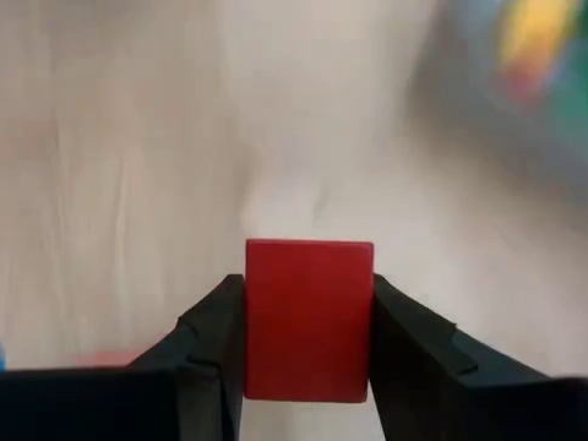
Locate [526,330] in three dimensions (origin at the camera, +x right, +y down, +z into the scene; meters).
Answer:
(0.109, 0.052, 0.192)

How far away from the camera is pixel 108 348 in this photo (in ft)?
0.615

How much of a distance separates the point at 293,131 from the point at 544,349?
0.528 ft

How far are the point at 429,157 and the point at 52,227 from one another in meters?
0.201

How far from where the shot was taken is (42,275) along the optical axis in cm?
19.6

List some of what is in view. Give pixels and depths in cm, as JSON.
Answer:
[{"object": "block", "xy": [308, 321], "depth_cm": 9.3}]

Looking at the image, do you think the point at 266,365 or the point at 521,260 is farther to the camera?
the point at 521,260

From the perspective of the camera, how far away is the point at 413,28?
0.751ft

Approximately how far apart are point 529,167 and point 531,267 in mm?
52

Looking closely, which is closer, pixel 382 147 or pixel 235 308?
pixel 235 308

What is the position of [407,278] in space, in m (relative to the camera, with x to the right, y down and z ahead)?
(0.055, 0.028, 0.196)

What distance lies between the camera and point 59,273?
0.196m

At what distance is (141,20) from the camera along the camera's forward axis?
23.1 cm

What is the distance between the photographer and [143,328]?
190mm

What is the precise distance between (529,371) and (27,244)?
223mm

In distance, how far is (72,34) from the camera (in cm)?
22.9

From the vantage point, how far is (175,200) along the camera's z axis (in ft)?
0.673

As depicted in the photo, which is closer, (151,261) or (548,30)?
(151,261)
